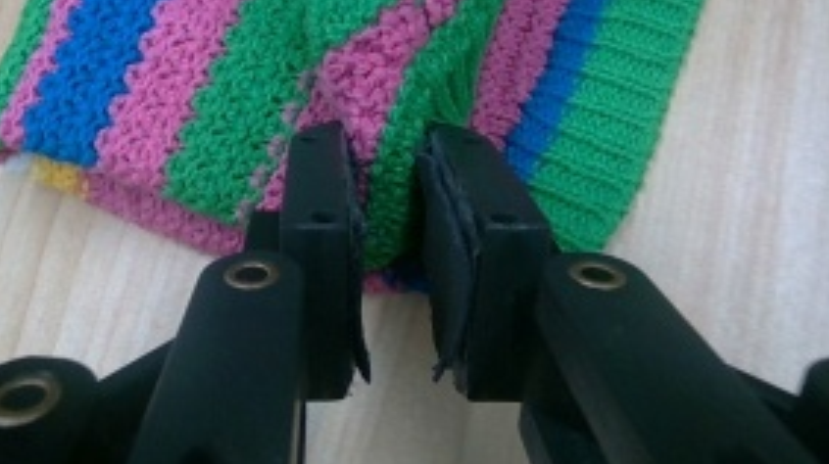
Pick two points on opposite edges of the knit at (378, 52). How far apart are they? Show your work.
Real size ~ 14.1 cm
Opposite edges: (7, 52), (683, 52)
Size in the image = 683 - 7 = 676 px
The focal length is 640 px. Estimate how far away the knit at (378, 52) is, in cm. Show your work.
Depth = focal length * real size / size in the image = 640 * 14.1 / 676 = 13.3 cm
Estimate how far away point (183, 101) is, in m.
0.127
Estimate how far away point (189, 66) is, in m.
0.126
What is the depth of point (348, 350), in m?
0.081
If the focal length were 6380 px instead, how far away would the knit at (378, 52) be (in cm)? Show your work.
Depth = focal length * real size / size in the image = 6380 * 14.1 / 676 = 133.1 cm
